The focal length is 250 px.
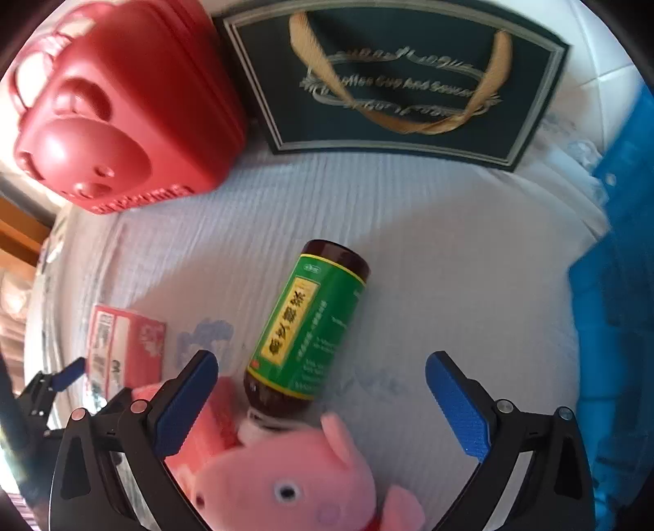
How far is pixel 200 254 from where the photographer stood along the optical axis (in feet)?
0.710

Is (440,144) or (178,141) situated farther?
(440,144)

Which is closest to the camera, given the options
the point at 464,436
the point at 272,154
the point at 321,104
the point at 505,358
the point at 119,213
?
the point at 464,436

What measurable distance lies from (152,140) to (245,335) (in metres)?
0.172

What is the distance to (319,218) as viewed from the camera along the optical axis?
206 mm

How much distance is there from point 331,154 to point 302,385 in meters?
0.206

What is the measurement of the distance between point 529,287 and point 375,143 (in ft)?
0.611

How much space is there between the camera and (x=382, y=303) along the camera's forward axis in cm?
17.6

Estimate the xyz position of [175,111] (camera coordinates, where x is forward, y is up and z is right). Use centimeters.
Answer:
(13.5, 12.6, -11.1)

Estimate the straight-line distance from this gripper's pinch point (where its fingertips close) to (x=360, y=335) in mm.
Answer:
50

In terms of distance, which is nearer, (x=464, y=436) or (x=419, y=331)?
(x=464, y=436)

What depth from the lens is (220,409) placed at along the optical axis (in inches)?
5.55

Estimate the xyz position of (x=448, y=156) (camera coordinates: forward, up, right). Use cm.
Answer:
(19.9, 11.7, 12.1)

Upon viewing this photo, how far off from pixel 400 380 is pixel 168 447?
0.476 feet

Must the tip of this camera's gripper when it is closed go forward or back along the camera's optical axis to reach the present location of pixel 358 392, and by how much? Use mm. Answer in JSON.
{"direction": "forward", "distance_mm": 31}

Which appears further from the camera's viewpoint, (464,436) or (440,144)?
(440,144)

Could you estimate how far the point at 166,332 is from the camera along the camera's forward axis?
19.8 cm

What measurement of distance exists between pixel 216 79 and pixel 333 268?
189 millimetres

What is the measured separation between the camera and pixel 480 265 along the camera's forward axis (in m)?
0.171

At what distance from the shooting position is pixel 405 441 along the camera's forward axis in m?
0.142

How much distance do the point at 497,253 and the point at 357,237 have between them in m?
0.119

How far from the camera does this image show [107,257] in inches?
9.66

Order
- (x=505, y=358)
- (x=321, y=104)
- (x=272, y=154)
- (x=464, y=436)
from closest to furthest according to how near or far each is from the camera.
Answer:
(x=464, y=436)
(x=505, y=358)
(x=321, y=104)
(x=272, y=154)

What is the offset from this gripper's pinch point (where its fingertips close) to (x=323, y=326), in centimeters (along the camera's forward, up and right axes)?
(0.7, 1.0, -0.1)

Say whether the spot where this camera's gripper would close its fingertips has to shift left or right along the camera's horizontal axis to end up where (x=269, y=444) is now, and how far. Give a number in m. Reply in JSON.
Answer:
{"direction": "left", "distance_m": 0.028}

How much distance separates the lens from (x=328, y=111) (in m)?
0.177

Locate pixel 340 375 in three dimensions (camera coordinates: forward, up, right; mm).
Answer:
(165, -68, 13)
